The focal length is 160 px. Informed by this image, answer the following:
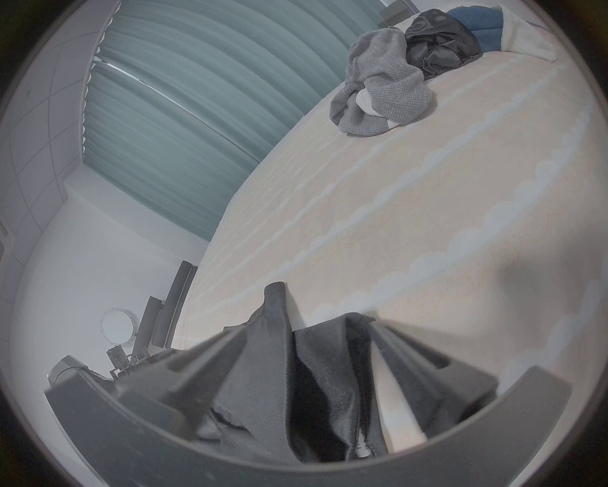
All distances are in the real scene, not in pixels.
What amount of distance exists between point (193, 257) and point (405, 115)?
2.727 metres

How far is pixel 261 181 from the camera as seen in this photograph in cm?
63.5

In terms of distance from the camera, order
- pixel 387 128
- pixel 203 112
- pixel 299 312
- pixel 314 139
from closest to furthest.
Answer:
pixel 299 312 < pixel 387 128 < pixel 314 139 < pixel 203 112

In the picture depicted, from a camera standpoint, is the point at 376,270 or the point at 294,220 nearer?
the point at 376,270

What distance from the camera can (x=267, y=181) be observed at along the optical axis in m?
0.542

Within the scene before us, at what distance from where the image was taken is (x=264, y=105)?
1.045 metres

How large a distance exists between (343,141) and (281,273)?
243mm

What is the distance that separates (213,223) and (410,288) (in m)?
2.434

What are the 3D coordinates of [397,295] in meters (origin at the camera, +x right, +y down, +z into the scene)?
(0.060, 0.033, 0.094)

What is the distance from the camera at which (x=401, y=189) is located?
12.7cm

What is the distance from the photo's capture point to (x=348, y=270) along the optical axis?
0.434 feet

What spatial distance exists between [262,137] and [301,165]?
120.8cm

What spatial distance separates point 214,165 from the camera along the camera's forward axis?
1.454 meters

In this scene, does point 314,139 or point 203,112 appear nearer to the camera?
point 314,139

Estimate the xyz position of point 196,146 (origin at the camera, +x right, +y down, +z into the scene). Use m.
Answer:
(-1.038, -0.946, 1.278)

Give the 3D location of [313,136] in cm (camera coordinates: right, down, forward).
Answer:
(2.9, -30.2, 41.5)

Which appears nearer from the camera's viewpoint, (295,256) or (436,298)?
(436,298)

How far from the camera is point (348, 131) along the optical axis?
0.225 meters

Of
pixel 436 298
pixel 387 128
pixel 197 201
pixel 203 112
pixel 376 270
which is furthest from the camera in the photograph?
pixel 197 201

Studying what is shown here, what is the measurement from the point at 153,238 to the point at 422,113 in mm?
2769

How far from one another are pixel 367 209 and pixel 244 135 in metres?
1.528

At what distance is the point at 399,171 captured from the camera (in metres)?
0.138

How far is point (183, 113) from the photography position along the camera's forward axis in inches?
39.92
